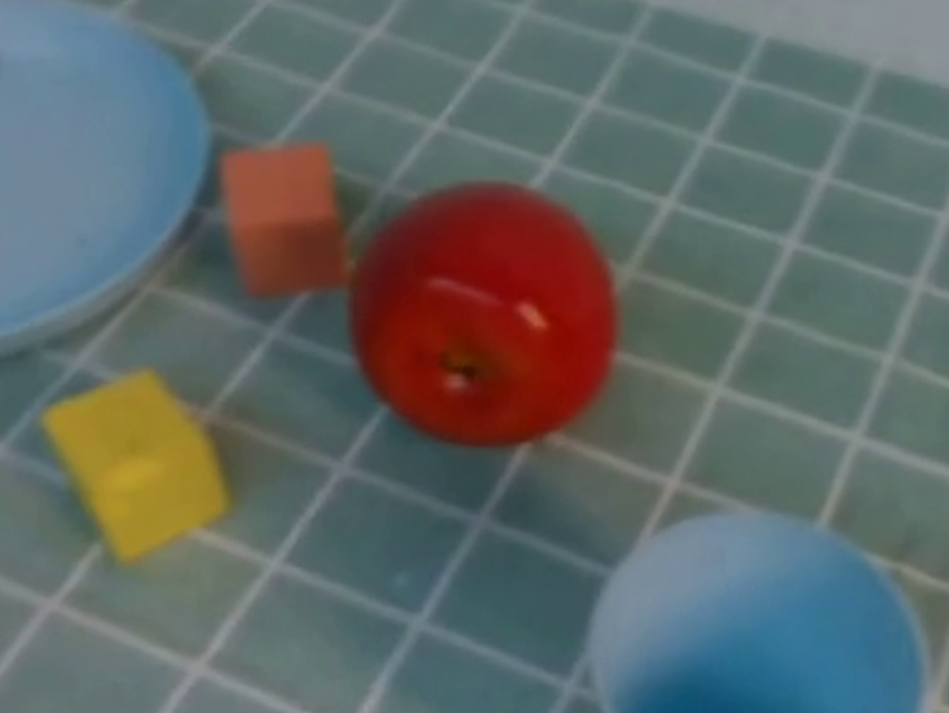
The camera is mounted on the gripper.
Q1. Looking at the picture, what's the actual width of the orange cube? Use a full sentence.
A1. Side to side, the width of the orange cube is about 36 mm.

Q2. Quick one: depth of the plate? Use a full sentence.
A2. The plate has a depth from the camera of 563 mm.

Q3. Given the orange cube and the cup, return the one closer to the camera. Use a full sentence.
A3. The nearer to the camera, of the orange cube and the cup, is the cup.

